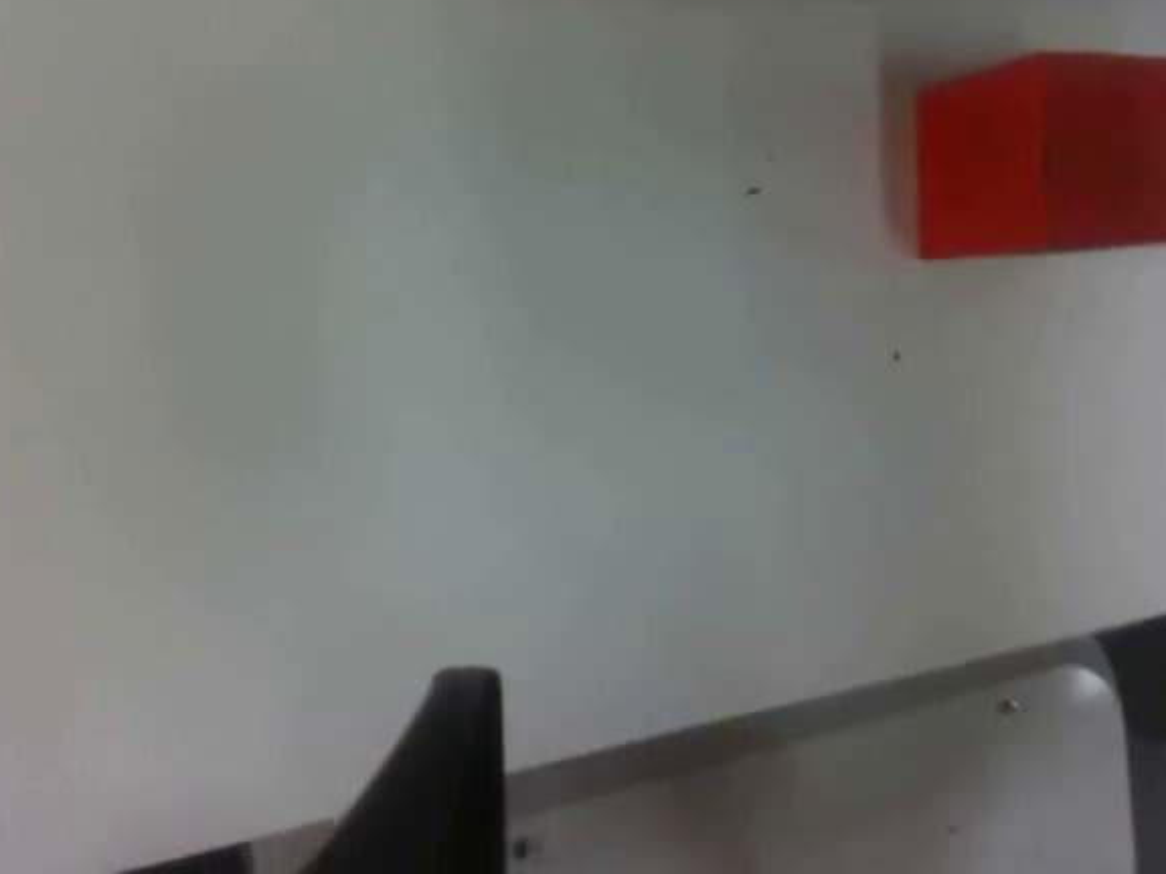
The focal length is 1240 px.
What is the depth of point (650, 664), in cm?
33.7
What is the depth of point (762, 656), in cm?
34.9
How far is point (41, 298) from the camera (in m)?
0.284
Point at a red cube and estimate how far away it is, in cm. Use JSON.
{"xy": [1045, 154], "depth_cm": 31.7}
